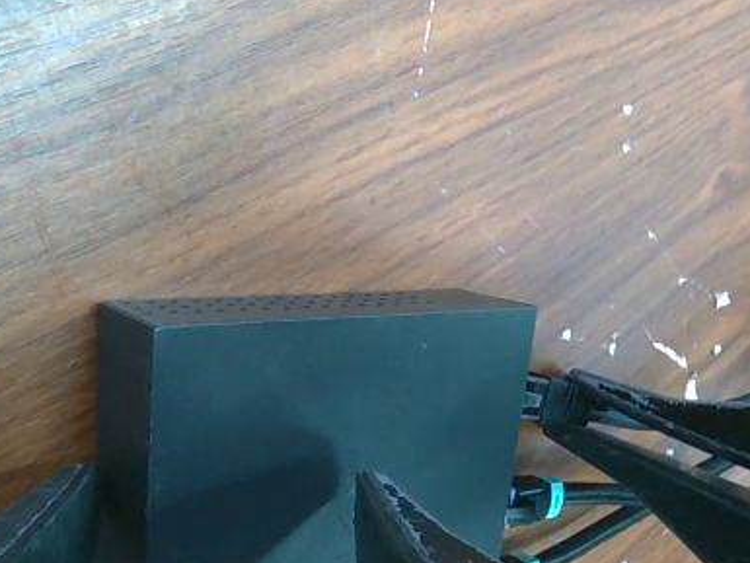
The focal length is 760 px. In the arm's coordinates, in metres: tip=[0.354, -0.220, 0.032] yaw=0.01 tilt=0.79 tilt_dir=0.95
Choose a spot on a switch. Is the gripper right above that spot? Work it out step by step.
Switch: at (297, 449)
Going straight down, the gripper lands at: (225, 484)
Gap right in the image ≈ 0.013 m
Gap up in the image ≈ 0.007 m
Image right, in the arm's axes = (cos(yaw), sin(yaw)) = (cos(0.01), sin(0.01)) = (1.000, 0.010)
Image up, in the arm's axes = (-sin(yaw), cos(yaw)) = (-0.010, 1.000)
Move = gap right × image right + gap up × image up = 0.013 × (1.000, 0.010) + 0.007 × (-0.010, 1.000) = (0.013, 0.007) m
New position = tip + move = (0.354, -0.220) + (0.013, 0.007) = (0.367, -0.213) m
Distance to move = √(0.013² + 0.007²) = 0.015 m
Lined up (within 0.02 m)? 0.015 < 0.02, so yes
